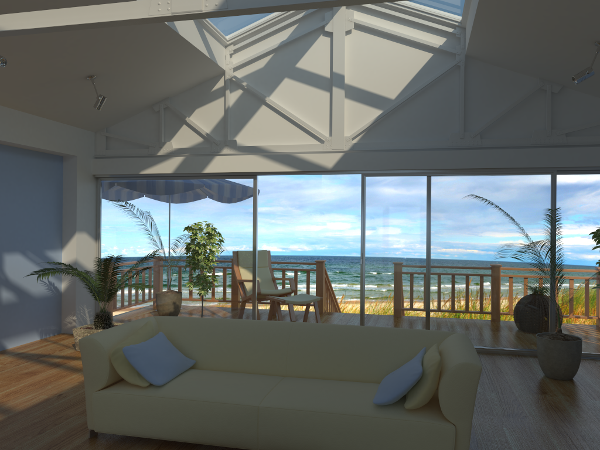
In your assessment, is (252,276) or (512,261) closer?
(512,261)

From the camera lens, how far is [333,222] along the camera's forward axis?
12.7m

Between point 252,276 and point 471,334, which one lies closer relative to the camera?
point 471,334

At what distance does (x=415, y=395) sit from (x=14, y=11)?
157 inches

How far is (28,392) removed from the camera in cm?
417

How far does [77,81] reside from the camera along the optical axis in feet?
17.5

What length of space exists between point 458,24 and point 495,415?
4.07 meters

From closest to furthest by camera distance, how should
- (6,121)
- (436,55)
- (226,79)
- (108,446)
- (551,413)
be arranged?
(108,446) → (551,413) → (6,121) → (436,55) → (226,79)

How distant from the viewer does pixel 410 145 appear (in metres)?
5.83

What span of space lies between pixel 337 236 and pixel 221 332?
29.6 ft

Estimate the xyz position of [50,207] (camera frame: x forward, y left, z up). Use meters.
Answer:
(6.25, 3.00, 0.22)

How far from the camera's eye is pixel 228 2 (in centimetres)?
213

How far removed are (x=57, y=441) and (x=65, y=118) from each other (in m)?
4.02

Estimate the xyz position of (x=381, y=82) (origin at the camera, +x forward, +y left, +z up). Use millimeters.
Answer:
(5956, -930, 1635)

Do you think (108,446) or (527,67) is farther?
(527,67)

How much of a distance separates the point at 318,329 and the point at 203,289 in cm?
240

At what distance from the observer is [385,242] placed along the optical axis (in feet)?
19.4

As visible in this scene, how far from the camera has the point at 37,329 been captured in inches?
239

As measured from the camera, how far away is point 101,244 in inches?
268

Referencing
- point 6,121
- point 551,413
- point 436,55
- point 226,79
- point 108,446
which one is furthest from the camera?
point 226,79

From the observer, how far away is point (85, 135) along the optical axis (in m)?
6.57

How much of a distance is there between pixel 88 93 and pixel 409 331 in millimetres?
4296

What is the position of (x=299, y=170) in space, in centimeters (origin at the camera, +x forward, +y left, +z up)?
(608, 1, 64)
